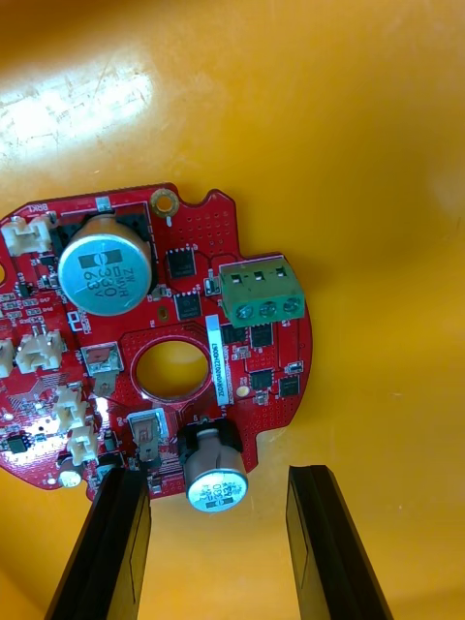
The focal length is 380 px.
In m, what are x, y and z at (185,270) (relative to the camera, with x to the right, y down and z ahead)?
(-0.008, -0.007, 0.085)

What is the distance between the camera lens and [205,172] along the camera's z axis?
0.280ft

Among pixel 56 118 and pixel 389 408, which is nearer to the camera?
pixel 56 118

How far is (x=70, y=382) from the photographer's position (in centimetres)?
9.2

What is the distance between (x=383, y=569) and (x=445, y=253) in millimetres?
128

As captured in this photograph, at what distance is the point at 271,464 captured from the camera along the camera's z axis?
0.123 m

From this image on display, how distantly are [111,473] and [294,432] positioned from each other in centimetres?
5.4

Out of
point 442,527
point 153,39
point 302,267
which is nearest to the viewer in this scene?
point 153,39

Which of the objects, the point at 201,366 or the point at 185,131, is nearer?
the point at 185,131

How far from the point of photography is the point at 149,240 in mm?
79

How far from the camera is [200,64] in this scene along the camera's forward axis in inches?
3.02

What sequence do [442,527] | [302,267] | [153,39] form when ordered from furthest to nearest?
[442,527] > [302,267] > [153,39]

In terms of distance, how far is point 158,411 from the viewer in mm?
100

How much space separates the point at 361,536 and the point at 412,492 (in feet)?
0.087

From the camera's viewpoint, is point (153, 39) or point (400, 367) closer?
point (153, 39)

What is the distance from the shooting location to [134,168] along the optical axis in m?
0.085

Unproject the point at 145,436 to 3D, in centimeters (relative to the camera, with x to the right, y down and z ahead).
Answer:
(-2.0, 3.6, 10.0)

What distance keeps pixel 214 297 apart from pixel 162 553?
0.111 metres

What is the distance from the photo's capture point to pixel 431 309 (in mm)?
100

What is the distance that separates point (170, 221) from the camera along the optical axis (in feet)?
0.263

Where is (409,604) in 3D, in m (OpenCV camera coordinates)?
(0.077, 0.126, 0.156)

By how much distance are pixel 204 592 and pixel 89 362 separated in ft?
0.404
